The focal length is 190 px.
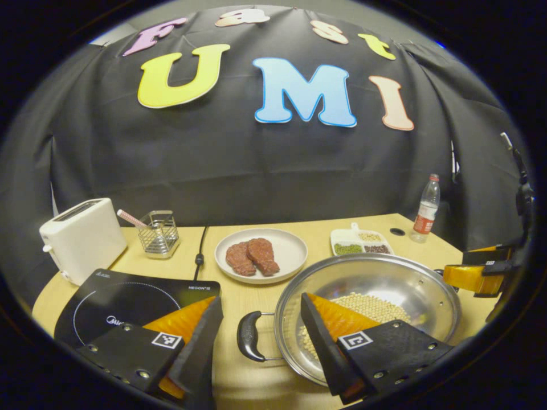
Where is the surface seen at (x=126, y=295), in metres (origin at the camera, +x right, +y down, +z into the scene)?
(-0.235, 0.166, 0.186)

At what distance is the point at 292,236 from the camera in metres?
0.473

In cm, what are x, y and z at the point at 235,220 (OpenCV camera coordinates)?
(-13.5, 6.1, 63.9)

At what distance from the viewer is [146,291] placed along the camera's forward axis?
20.9cm

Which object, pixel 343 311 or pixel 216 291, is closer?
pixel 343 311

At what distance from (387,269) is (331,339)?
0.242 metres

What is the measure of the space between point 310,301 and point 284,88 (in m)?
0.660

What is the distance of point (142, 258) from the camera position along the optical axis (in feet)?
1.253

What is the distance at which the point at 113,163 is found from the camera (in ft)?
1.511

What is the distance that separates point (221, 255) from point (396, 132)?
2.789 ft

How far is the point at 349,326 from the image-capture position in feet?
0.282

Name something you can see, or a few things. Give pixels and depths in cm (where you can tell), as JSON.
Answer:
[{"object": "toaster", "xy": [81, 240]}, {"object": "induction cooktop", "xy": [126, 299], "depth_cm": 17.6}, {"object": "pot", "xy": [383, 285], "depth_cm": 24.5}]

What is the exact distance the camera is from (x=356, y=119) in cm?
57.4

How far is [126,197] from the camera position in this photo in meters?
0.515

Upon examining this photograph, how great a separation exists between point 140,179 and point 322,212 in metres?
0.688

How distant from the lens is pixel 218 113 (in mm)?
499

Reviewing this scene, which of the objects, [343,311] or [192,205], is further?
[192,205]

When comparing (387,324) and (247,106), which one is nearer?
(387,324)
